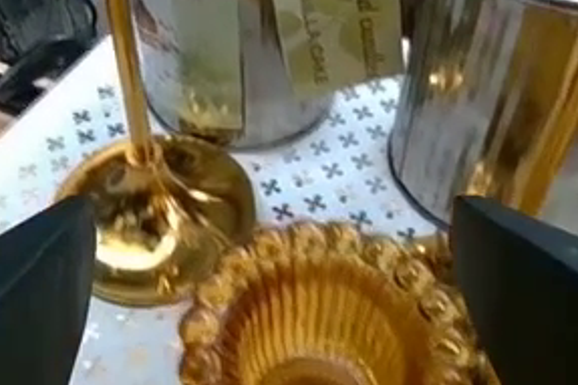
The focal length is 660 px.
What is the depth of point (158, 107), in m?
0.232
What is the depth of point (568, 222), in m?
0.192
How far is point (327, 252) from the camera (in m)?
0.097
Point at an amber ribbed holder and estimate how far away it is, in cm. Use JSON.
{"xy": [325, 359], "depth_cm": 10.3}
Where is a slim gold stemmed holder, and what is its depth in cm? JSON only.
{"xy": [164, 186], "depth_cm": 19.3}
